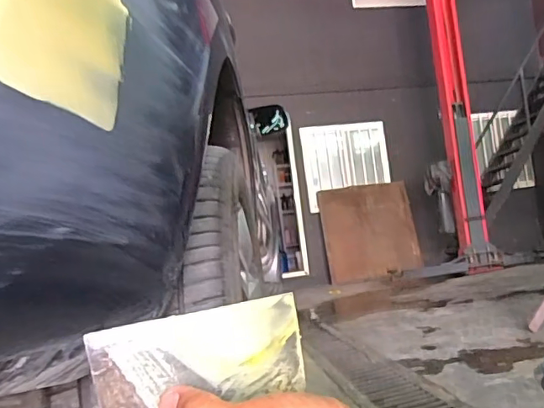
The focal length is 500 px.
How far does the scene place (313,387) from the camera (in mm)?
1869

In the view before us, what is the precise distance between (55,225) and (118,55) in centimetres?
15.3

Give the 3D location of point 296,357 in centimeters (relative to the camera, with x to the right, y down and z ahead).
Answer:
(1.6, 9.3, 30.2)

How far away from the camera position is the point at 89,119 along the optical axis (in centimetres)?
40.9

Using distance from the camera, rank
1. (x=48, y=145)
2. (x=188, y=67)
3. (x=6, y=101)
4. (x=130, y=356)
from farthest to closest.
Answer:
(x=188, y=67) → (x=48, y=145) → (x=6, y=101) → (x=130, y=356)

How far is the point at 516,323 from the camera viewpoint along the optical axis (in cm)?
241.9

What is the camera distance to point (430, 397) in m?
1.597

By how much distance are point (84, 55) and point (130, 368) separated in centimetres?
23.9

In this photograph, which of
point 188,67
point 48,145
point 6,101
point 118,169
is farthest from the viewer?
point 188,67

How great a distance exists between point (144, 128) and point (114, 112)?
59 mm

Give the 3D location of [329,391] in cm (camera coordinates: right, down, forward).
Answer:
(21.3, 68.9, 180.5)

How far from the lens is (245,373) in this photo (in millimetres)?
295

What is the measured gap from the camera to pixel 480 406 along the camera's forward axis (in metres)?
1.412

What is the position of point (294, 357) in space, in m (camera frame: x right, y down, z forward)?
(0.015, 0.093, 0.301)

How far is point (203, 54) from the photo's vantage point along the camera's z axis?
66.5 centimetres

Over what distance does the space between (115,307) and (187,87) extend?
255mm

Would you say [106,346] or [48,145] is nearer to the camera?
[106,346]

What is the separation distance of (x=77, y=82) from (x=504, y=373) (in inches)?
69.90

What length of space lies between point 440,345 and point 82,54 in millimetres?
2192

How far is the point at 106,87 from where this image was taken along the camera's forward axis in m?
0.431

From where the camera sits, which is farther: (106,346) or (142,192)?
(142,192)

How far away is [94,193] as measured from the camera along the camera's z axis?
42.4cm

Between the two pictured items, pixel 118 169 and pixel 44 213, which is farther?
pixel 118 169
